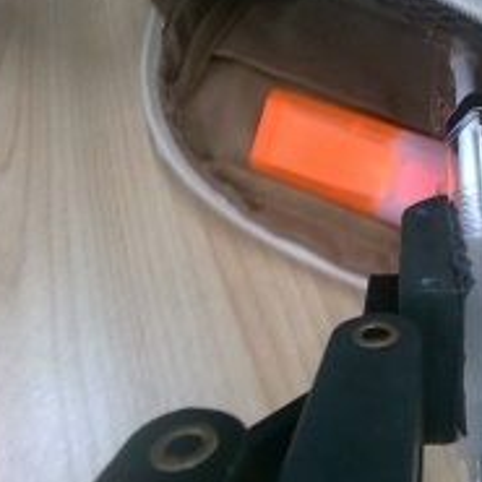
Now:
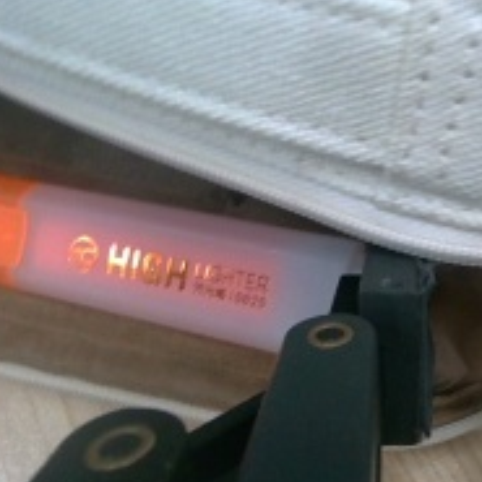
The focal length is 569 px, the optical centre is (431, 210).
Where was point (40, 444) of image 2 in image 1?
hidden
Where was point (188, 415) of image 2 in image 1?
out of view
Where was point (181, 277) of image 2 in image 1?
out of view
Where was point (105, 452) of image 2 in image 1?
on the gripper
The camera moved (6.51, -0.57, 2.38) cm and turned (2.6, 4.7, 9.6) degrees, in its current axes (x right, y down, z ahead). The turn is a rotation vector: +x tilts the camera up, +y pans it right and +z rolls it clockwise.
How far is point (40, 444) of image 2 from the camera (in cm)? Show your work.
Match in image 1: hidden, so can't triangulate
Depth by eye: about 12.4 cm
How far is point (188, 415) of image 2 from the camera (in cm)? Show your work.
Match in image 1: out of view, so can't triangulate
Depth by eye: about 11.5 cm
